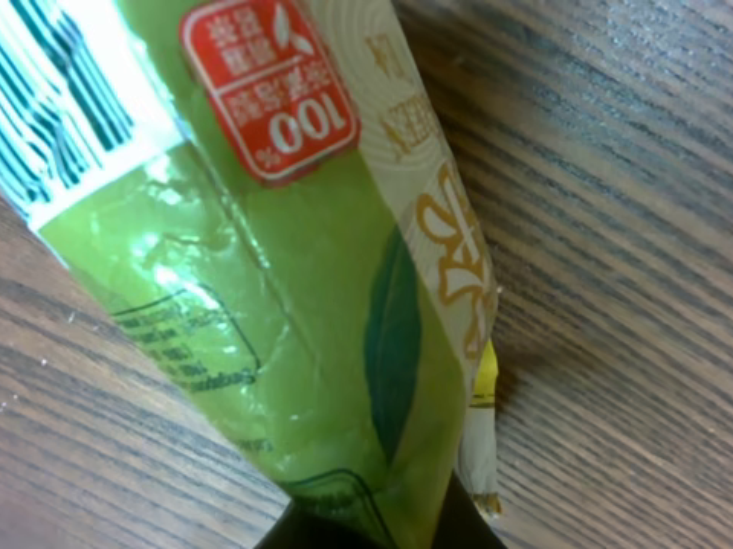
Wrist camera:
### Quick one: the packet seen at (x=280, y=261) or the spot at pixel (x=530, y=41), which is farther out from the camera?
The spot at pixel (x=530, y=41), it's more distant.

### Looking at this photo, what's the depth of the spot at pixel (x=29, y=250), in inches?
Close to 4.9 inches.

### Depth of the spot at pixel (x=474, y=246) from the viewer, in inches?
Maybe 3.0 inches.

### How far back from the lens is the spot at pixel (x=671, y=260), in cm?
About 9.2 centimetres from the camera.

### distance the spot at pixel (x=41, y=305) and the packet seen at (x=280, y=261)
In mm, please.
They're about 106 millimetres apart.

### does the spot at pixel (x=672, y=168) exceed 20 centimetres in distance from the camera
no

